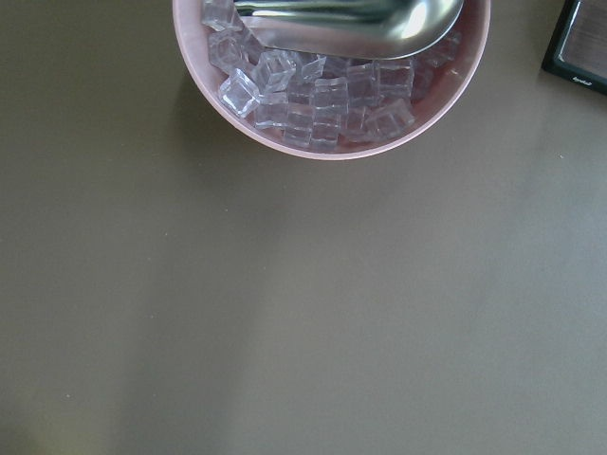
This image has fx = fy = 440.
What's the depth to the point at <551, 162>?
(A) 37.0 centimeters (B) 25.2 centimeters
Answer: A
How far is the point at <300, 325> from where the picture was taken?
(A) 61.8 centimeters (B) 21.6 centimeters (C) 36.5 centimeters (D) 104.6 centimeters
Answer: C
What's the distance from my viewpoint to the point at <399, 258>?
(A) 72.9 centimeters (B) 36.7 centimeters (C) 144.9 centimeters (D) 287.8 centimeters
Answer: B
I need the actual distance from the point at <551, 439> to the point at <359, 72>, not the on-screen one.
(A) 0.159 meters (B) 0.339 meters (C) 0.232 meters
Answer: B
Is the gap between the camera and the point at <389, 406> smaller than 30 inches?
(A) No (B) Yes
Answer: B
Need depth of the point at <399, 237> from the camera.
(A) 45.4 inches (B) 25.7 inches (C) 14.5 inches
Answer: C
